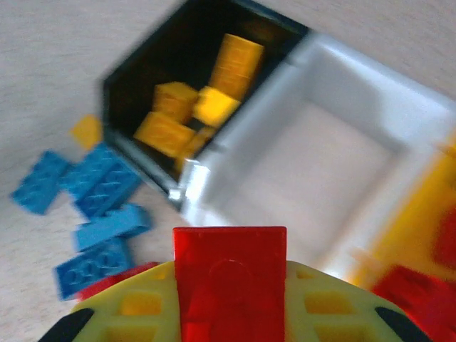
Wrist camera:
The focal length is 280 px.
1. What length does the blue brick at column 107, row 259 have, in inches?
About 2.6 inches.
2. Jaw opening for the blue brick at column 107, row 259, in inches?
About 1.1 inches.
3. The blue brick at column 107, row 259 is how far from the camera, in inches?
About 9.7 inches.
4. Q: distance between the adjoining white bin at column 322, row 156 and the red lego at column 230, row 267, in inches?
About 8.7 inches.
